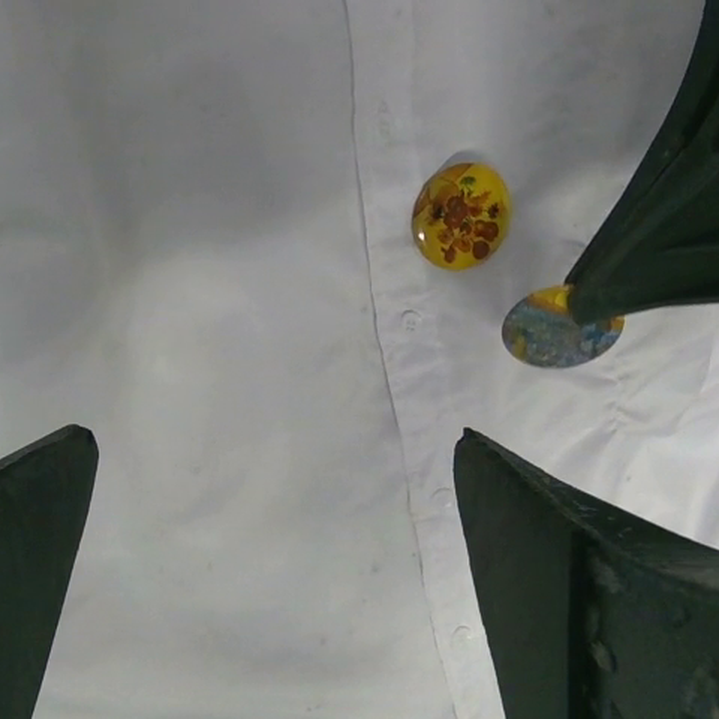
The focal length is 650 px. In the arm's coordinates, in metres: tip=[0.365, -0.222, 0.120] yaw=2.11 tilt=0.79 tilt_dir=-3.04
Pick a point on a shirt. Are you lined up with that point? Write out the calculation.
Shirt: at (36, 210)
Where the gripper would land if lowered vertically: (175, 362)
Error right in the picture ≈ -0.046 m
Error up in the picture ≈ 0.054 m
Picture right, in the arm's axes = (cos(yaw), sin(yaw)) = (cos(2.11), sin(2.11)) = (-0.513, 0.858)
Picture up, in the arm's axes = (-sin(yaw), cos(yaw)) = (-0.858, -0.513)
Move = error right · picture right + error up · picture up = -0.046 · (-0.513, 0.858) + 0.054 · (-0.858, -0.513) = (-0.023, -0.067) m
Target = tip + move = (0.365, -0.222) + (-0.023, -0.067) = (0.342, -0.289) m
Distance to move = √((-0.023)² + (-0.067)²) = 0.071 m
Lined up (within 0.02 m)? 0.071 ≥ 0.02, so no
